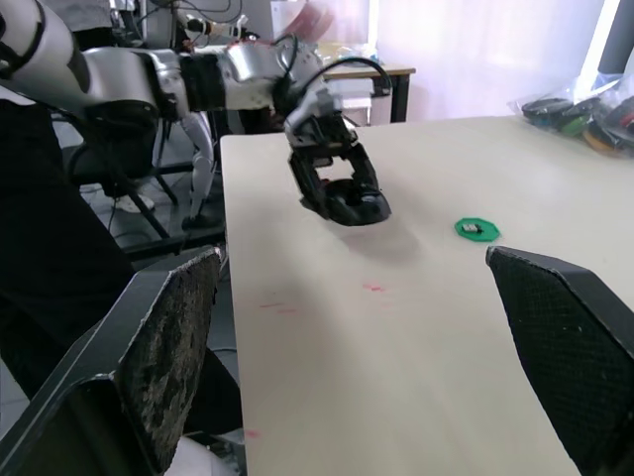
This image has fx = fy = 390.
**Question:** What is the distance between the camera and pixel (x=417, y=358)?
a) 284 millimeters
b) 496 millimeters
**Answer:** a

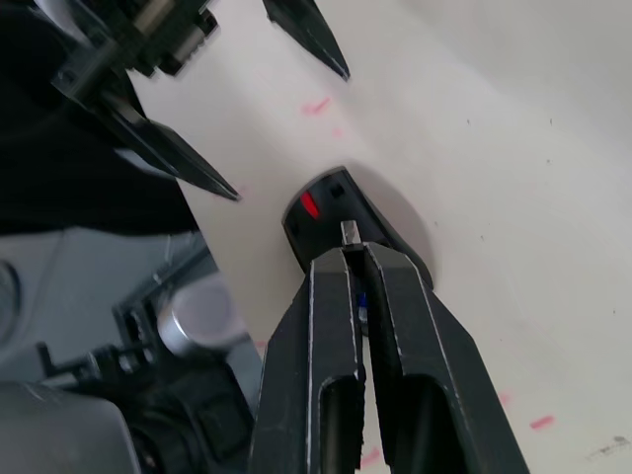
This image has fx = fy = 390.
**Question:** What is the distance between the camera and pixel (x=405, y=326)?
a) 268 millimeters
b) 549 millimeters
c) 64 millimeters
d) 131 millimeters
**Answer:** c

